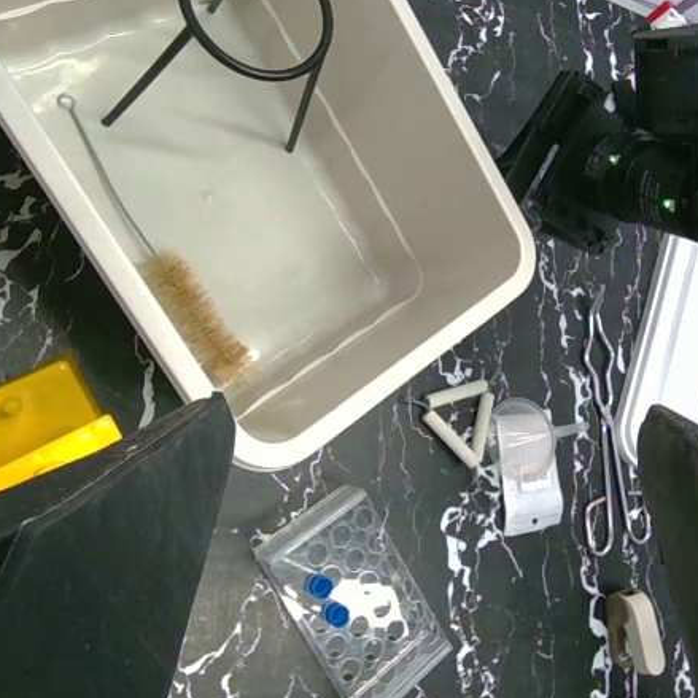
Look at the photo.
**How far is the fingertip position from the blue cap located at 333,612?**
283 mm

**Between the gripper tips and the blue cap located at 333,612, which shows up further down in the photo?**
the blue cap located at 333,612

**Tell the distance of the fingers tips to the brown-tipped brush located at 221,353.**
307 mm

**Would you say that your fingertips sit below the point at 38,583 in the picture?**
no

